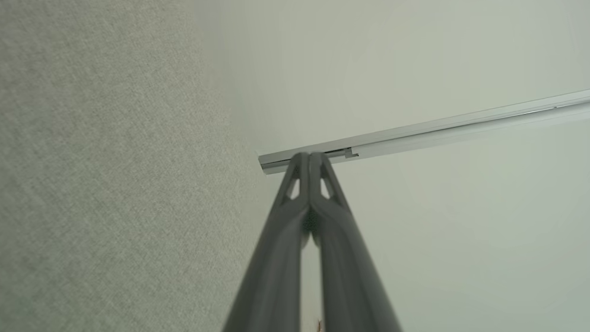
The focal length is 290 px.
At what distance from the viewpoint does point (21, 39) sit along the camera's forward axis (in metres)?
0.156

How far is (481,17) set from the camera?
1.807ft

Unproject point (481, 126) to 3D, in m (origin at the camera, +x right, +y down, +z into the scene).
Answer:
(0.452, -0.094, 0.672)

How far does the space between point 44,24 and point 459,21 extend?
26.18 inches

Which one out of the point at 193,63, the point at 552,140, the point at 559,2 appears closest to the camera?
the point at 193,63

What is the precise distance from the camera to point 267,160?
805 mm

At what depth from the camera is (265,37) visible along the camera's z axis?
644mm

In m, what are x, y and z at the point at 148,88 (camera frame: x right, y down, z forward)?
(-0.120, -0.064, 0.241)

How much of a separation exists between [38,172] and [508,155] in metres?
0.863

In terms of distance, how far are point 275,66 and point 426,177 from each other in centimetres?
48.3

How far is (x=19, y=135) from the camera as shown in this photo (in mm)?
150

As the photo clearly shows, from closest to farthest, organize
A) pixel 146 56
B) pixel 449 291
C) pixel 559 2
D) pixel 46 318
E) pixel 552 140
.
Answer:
pixel 46 318
pixel 146 56
pixel 559 2
pixel 552 140
pixel 449 291

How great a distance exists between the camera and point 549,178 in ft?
2.238

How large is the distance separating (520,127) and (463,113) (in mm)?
146

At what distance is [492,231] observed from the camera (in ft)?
2.565

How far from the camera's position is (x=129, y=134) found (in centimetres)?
21.6

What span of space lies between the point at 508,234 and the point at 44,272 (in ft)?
3.116

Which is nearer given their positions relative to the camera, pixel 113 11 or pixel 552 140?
pixel 113 11

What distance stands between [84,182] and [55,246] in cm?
3.8

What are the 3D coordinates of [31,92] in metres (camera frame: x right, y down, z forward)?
(-0.140, -0.039, 0.158)

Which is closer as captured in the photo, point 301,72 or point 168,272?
point 168,272

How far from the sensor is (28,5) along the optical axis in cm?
16.2

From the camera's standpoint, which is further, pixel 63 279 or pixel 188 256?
pixel 188 256
